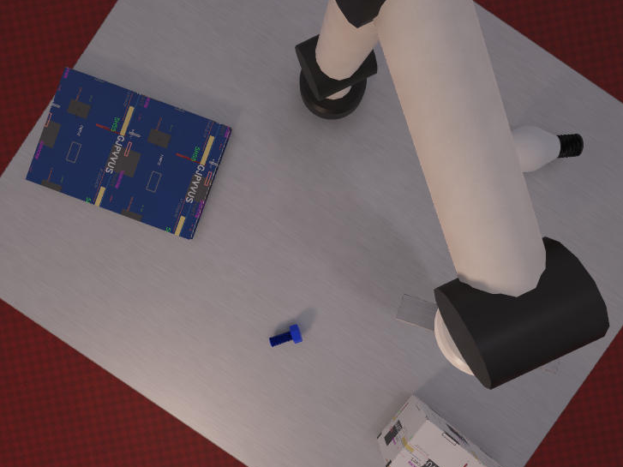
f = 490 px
how far away is the book at <128, 153> from the camera in this shot
a: 42.7 in
b: 82.0 in
c: 22.3 in
=> c
Give an estimate of the distance between the bulb at <543, 146> and the book at <128, 153>.
a: 18.1 in
b: 8.7 in
c: 12.6 in
=> a
what's the real distance the bolt at <287, 337> to the spot at <605, 50>
a: 44.9 in
b: 92.5 in
=> a
what depth is the bulb at <543, 146> at
a: 20.9 in
b: 38.5 in
=> a
Which of the spot at <605, 50> and the bolt at <287, 337> is the camera farther from?
a: the spot at <605, 50>
b: the bolt at <287, 337>
=> a
